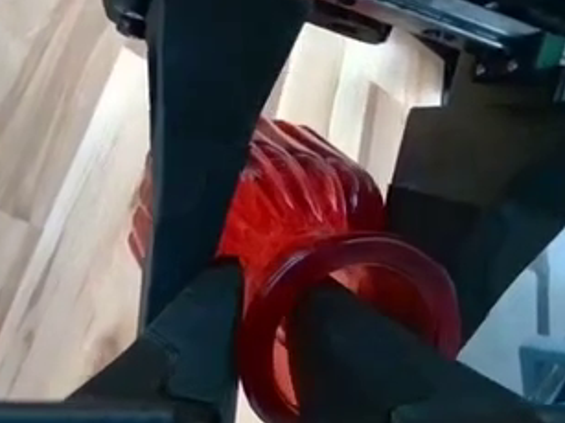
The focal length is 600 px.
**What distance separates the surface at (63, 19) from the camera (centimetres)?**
37.7 centimetres.

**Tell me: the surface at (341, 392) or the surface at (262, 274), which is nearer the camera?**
The surface at (341, 392).

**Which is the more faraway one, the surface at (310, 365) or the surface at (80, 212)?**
The surface at (80, 212).

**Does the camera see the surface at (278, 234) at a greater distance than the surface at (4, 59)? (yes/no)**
No.

